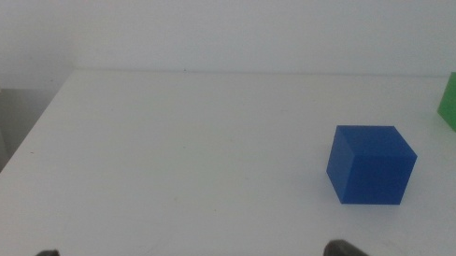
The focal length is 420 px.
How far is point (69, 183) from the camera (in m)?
0.391
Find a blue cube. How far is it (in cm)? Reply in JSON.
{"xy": [373, 155], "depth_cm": 33.3}
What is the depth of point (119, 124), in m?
0.488
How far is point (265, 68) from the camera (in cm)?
61.4
